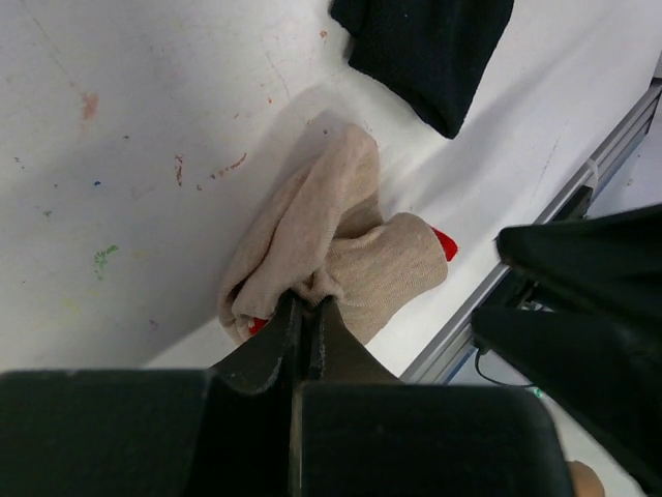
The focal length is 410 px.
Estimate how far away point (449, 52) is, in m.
0.155
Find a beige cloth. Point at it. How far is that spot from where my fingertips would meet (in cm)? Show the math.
Where the fingertips would meet: at (313, 299), depth ≈ 14.9 cm
Beige cloth: at (321, 240), depth ≈ 12.9 cm
Ahead = object depth − fingertip depth = 12.9 − 14.9 = -2.0 cm
Right of the fingertips ≈ 0.3 cm
Down from the fingertips ≈ -2.1 cm
Straight-line distance = √(ahead² + right² + down²) = √((-2.0)² + 0.3² + (-2.1)²) = 2.9 cm
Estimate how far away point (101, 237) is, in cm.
10.6
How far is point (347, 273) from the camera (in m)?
0.143
